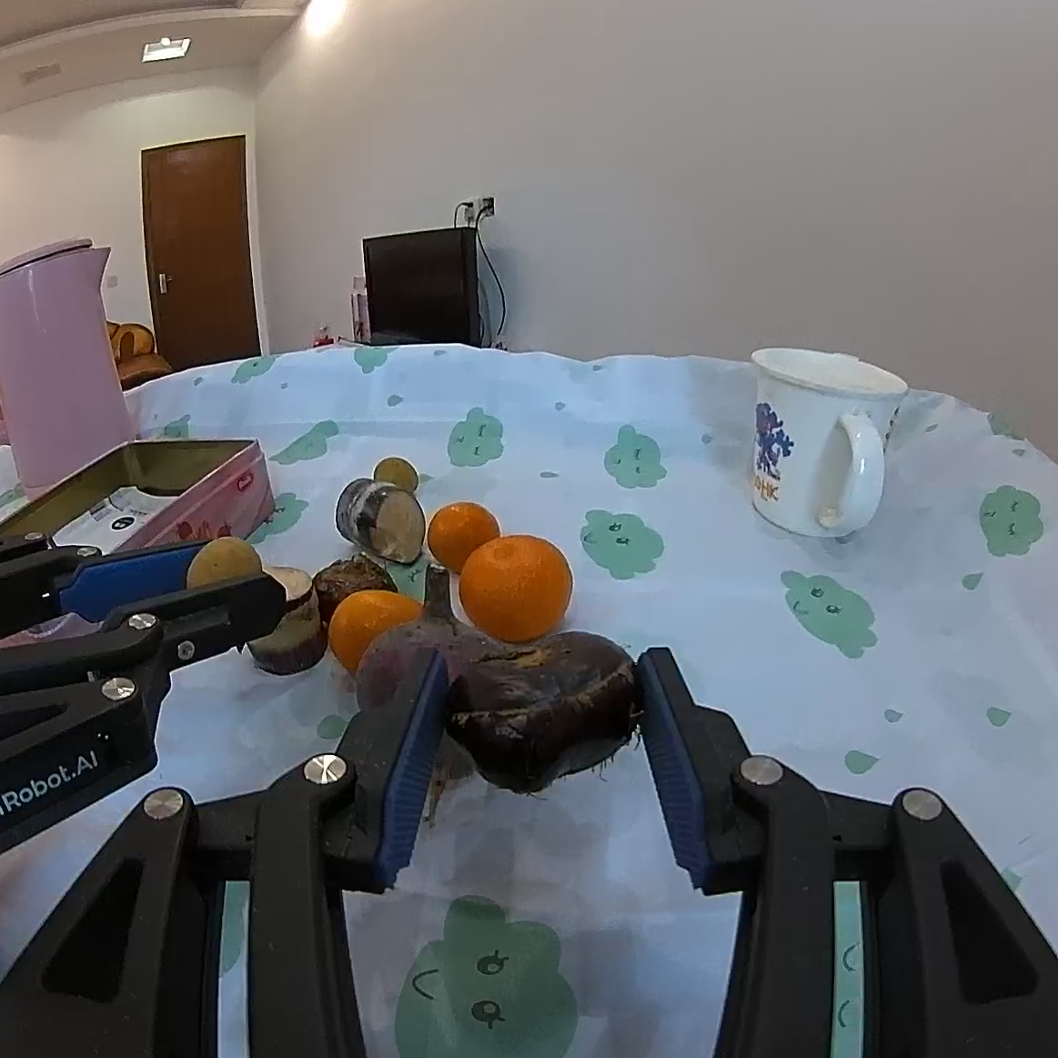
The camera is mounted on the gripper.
Which side should I shove the white printed mug from, right or left, so it slides out of the frame across the closer side edge?
left
To push the white printed mug off the farther of the photo's left and right edges, which side of it do I poke, right or left?
right
After swapping the pink kettle with the dark brown wrinkled fruit at 543,710, is the pink kettle on the right or left side of the dark brown wrinkled fruit at 543,710, as seen by the camera?
right
Suppose the dark brown wrinkled fruit at 543,710 stays put and the pink kettle gets nudged toward it. Seen from the camera, does the pink kettle slide left or right?
right
Suppose a radar at the camera lens pinged once. Would the echo off the dark brown wrinkled fruit at 543,710 arrive after the echo off the white printed mug?
no
If a list named the white printed mug as the compact one and the dark brown wrinkled fruit at 543,710 as the bulky one, would the list contain an error?
yes
